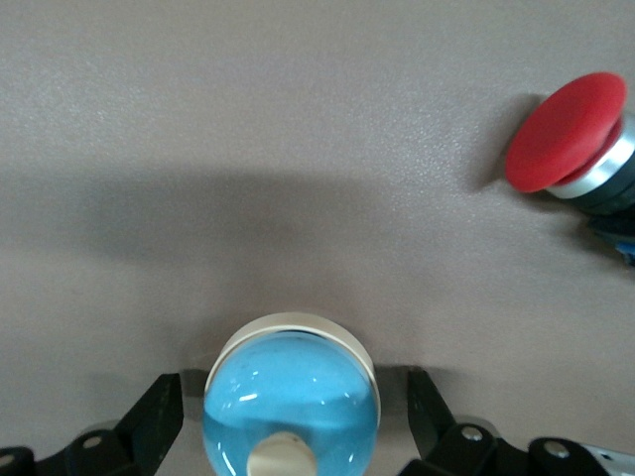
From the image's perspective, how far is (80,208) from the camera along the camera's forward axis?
0.460 ft

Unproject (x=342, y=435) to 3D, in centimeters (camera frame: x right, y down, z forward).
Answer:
(0.7, 5.9, 11.4)

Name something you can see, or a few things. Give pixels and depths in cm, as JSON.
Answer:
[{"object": "blue bell", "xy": [287, 382], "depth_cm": 11.5}, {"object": "red mushroom button", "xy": [566, 128], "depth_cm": 10.7}]

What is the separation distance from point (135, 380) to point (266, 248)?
7.5 centimetres

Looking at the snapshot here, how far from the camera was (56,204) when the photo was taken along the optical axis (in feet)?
0.460

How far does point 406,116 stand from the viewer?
0.133m

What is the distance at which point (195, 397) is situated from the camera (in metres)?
0.150

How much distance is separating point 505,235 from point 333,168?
6.7 centimetres

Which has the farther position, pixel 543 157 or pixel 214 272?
pixel 214 272

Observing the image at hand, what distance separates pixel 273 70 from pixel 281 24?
15 millimetres

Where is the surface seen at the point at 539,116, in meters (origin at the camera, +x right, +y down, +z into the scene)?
(0.070, -0.039, 0.121)

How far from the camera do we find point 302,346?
123 millimetres

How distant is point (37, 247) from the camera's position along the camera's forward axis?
0.468ft

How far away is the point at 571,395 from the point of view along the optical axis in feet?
0.482

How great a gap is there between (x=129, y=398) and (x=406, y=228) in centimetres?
12.7

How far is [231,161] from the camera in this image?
0.136 metres

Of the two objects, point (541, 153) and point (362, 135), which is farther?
point (362, 135)
